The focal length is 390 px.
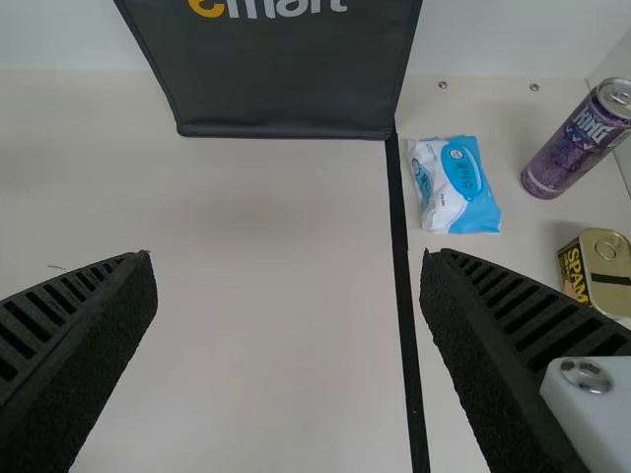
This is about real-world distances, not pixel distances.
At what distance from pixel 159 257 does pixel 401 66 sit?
358 millimetres

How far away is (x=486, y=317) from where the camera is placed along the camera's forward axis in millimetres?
82

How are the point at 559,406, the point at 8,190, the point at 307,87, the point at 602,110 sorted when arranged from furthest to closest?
the point at 8,190 > the point at 307,87 > the point at 602,110 > the point at 559,406

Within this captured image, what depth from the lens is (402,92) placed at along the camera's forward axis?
1.895ft

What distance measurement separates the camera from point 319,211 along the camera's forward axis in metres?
0.489

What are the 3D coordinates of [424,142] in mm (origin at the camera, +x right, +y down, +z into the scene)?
(134, -116, 479)

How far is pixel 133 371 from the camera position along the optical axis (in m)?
0.406

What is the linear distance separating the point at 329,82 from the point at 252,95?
0.096 metres

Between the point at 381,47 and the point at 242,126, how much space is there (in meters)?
0.211

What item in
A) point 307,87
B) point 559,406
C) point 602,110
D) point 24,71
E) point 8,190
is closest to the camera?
point 559,406

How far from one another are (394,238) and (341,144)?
0.509 feet

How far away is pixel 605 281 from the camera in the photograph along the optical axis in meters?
0.409

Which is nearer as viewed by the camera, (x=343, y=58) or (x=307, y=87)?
(x=343, y=58)

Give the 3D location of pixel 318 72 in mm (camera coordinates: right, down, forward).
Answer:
(3, -187, 440)

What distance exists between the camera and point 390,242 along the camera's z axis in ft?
1.553

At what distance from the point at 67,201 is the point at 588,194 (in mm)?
680

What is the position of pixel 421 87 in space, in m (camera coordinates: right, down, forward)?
(0.159, -0.225, 0.583)

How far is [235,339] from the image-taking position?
422 mm

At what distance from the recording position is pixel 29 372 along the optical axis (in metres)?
0.067

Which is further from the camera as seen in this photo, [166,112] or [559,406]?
[166,112]

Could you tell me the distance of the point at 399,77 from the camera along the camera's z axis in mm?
450

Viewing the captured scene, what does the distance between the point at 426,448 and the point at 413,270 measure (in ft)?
0.615

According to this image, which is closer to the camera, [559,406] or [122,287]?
[559,406]
